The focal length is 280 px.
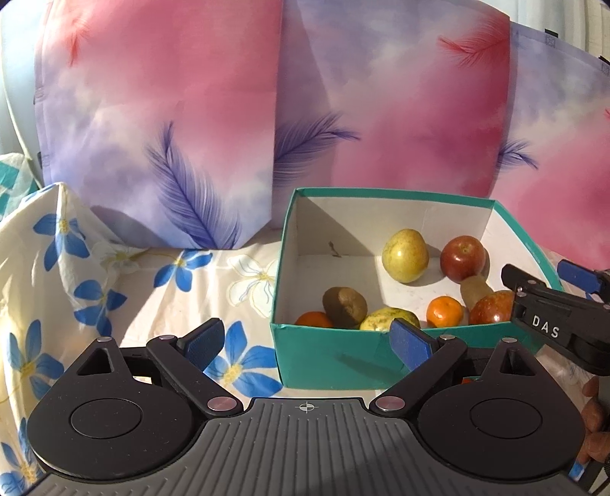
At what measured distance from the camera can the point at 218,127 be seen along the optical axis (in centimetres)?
34.2

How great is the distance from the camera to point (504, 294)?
0.24 meters

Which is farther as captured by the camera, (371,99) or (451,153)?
(451,153)

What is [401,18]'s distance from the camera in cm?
28.0

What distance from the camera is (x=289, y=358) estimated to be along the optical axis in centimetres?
21.7

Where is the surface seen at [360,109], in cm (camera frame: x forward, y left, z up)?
(37.2, -8.0, 20.5)

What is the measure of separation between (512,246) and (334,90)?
32.1 cm

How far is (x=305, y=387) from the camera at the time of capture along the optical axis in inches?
10.04

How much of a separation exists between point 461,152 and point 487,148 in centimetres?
5.8

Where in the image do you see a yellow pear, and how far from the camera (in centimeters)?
[405,255], 34.7 centimeters

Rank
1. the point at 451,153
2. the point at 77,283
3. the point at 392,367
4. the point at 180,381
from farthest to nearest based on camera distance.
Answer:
the point at 451,153
the point at 77,283
the point at 392,367
the point at 180,381

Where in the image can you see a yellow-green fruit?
[385, 319]

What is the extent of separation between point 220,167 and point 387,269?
0.27 meters

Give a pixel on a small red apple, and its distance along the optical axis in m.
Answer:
(462, 258), 0.342 m

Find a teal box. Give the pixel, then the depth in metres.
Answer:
(328, 357), 0.210 metres

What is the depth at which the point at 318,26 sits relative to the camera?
0.29m

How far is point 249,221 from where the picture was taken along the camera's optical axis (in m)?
0.41

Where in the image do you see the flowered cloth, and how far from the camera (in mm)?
(95, 298), 293 mm

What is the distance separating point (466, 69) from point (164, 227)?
1.736 feet

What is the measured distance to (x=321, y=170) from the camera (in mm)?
421

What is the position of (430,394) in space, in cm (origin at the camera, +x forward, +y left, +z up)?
(6.6, -3.4, -3.9)

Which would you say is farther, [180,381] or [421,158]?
[421,158]
